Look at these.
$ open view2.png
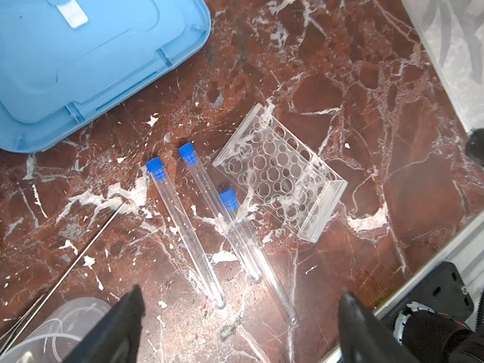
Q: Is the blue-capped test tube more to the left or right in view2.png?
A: Left
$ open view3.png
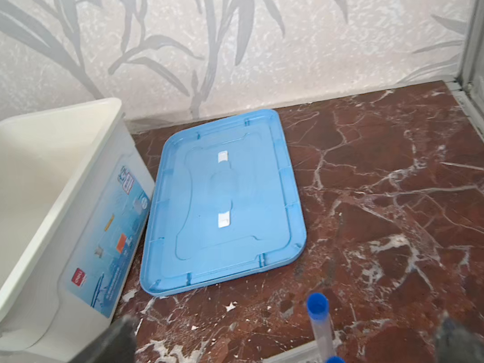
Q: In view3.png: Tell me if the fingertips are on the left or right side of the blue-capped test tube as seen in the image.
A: Left
